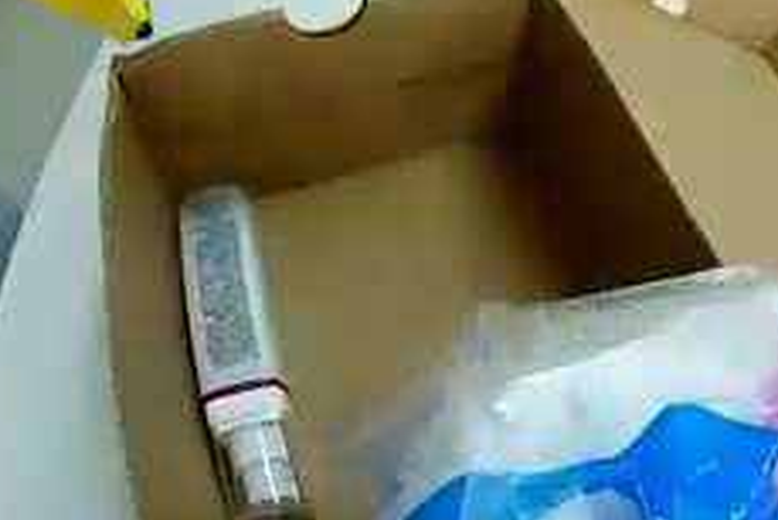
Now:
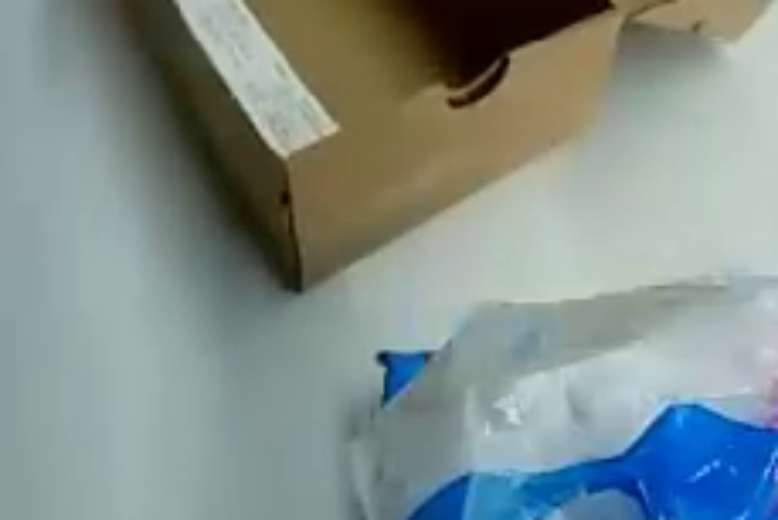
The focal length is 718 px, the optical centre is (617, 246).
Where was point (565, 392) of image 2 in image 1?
moved
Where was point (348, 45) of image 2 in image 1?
out of view
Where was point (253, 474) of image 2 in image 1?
out of view
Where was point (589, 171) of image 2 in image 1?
out of view
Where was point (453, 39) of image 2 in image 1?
out of view
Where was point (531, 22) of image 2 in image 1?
out of view
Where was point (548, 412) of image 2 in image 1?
moved
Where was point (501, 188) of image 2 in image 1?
out of view
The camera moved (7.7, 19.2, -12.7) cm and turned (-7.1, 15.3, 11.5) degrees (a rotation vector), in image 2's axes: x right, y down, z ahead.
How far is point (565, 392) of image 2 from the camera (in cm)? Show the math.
Match in image 1: it moved, so can't triangulate
Estimated depth ≈ 8.8 cm
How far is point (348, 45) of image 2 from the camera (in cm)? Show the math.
Match in image 1: out of view, so can't triangulate
Estimated depth ≈ 33.8 cm
